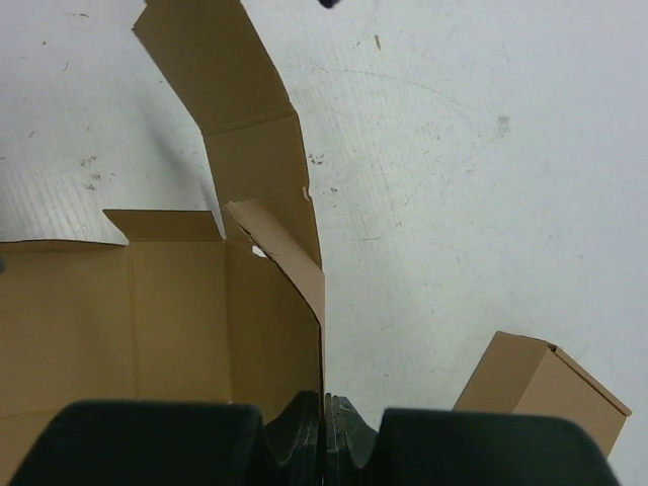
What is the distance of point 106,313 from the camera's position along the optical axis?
230 mm

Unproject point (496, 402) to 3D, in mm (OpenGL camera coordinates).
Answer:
(125, -115, -283)

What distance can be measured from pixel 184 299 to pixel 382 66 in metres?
0.219

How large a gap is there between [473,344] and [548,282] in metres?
0.090

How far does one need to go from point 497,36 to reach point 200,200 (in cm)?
27.8

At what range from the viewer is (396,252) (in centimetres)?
30.1

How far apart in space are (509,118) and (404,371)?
0.738 feet

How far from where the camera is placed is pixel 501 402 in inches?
10.98

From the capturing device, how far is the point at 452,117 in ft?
1.040

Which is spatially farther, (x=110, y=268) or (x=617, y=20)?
(x=617, y=20)

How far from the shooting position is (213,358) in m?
0.248

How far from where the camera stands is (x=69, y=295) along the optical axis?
226mm

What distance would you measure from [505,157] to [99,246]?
0.310 meters

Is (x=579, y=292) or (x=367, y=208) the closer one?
(x=367, y=208)

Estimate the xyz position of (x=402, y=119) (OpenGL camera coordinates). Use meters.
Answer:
(0.062, 0.093, -0.304)

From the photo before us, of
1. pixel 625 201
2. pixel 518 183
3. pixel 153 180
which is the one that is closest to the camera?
pixel 153 180

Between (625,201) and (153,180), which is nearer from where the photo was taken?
(153,180)

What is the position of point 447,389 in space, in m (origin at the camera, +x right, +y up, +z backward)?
(0.098, -0.116, -0.312)

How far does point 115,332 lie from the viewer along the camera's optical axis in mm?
231

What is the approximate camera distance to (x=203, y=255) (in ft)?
0.821

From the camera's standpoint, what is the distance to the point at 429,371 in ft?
1.009

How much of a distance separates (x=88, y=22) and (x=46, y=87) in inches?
1.91

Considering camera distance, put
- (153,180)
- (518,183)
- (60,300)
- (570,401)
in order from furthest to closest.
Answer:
(518,183), (570,401), (153,180), (60,300)
